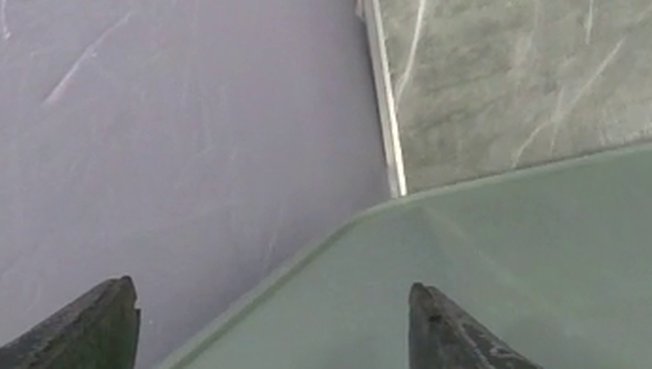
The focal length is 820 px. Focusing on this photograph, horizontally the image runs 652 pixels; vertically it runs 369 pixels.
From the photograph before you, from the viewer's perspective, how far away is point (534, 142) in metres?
0.358

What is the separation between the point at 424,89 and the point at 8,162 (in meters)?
0.201

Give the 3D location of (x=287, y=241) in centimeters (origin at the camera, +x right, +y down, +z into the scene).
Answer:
(-1.7, 2.6, 36.1)

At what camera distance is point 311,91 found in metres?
0.392

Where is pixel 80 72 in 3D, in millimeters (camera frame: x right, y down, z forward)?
(-81, -37, 268)

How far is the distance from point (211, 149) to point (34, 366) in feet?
0.748

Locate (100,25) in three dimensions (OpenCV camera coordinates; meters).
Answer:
(-0.077, -0.054, 0.278)

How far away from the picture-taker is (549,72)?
0.350m

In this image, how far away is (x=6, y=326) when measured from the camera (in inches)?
9.20

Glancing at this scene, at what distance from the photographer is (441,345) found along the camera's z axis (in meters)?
0.112

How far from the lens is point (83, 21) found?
272 millimetres

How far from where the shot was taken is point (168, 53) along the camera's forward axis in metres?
0.307

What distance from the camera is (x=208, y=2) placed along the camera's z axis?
331 millimetres

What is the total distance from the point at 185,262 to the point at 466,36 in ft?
0.534

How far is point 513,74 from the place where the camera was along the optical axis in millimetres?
359

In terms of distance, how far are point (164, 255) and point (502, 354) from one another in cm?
20.5
